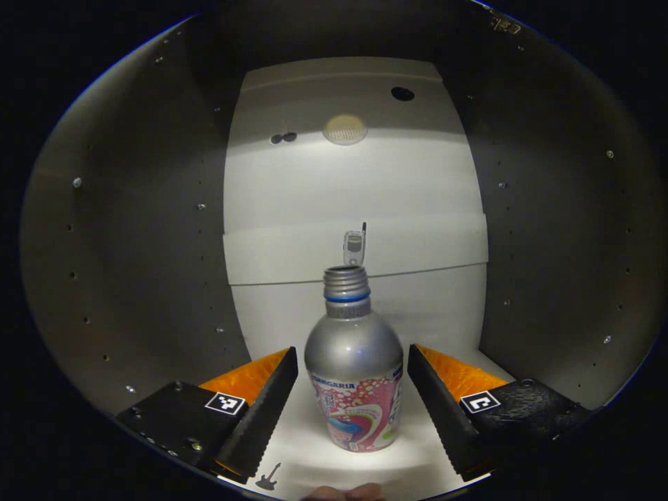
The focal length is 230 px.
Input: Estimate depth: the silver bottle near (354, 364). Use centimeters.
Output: 9.7
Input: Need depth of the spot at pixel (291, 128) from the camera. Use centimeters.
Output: 25.7
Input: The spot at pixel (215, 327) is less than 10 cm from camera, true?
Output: No
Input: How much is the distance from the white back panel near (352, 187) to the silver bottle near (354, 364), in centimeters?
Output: 21.5
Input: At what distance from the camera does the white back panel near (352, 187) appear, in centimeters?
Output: 25.2
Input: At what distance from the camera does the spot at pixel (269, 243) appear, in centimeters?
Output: 25.5
